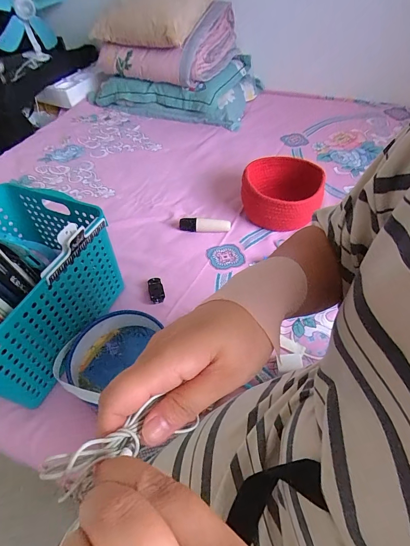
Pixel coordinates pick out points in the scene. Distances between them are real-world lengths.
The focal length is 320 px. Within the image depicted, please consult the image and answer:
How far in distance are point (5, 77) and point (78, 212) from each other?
1276 mm

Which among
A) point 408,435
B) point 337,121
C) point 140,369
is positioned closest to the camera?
point 140,369

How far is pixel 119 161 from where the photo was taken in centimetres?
107.3

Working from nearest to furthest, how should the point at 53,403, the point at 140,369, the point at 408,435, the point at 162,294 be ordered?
the point at 140,369, the point at 408,435, the point at 53,403, the point at 162,294

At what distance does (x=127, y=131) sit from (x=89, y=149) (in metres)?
0.167

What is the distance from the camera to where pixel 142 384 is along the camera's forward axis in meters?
0.176

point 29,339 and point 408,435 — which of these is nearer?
point 408,435

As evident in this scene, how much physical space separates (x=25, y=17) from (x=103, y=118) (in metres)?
0.448

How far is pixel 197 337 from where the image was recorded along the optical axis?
18.5 centimetres

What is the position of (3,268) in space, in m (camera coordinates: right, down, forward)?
(-0.306, -0.008, 0.480)

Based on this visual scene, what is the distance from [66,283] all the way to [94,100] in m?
1.122

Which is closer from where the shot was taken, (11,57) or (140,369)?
(140,369)

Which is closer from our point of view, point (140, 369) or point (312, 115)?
point (140, 369)

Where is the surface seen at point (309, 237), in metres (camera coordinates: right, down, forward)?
(0.119, -0.041, 0.359)

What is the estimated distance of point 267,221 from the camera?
79.4 centimetres

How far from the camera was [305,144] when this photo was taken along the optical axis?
1075 millimetres

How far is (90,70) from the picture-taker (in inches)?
53.79

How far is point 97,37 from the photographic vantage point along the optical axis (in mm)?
1151

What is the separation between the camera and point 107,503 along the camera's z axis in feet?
0.362

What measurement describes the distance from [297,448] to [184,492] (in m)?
0.240

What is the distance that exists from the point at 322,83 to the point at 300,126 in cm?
66.0

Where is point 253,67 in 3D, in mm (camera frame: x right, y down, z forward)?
(200, -853, 1311)

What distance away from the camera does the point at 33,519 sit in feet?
2.807
